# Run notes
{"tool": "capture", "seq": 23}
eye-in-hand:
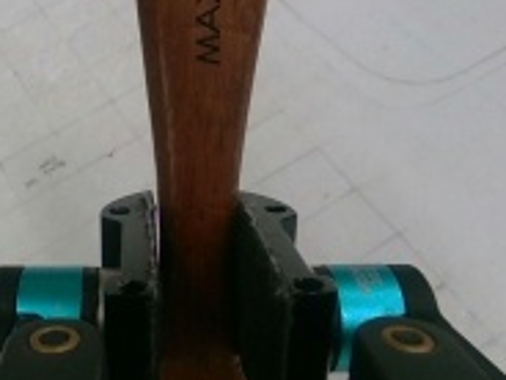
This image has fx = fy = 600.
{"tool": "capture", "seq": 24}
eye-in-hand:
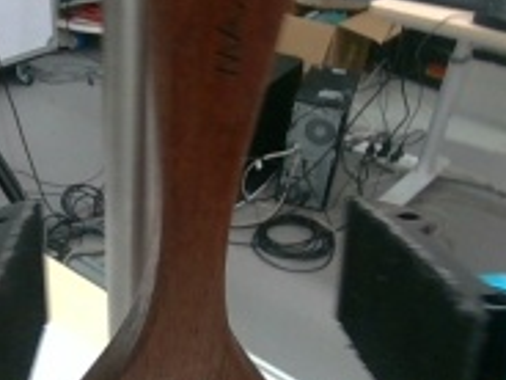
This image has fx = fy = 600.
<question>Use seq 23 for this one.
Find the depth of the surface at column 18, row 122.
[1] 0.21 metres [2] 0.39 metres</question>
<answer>1</answer>
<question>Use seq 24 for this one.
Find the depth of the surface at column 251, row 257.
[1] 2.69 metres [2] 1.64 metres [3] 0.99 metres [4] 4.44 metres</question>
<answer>2</answer>
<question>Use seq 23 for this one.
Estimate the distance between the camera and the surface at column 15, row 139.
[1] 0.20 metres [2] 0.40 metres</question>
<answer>1</answer>
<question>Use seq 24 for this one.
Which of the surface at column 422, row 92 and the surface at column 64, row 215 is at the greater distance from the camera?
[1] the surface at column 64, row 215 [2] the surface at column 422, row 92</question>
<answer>2</answer>
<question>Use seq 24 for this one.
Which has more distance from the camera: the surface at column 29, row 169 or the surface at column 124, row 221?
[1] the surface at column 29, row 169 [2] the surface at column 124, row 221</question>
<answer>1</answer>
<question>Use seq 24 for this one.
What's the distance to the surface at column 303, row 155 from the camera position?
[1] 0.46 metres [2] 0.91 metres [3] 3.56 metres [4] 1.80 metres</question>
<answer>4</answer>
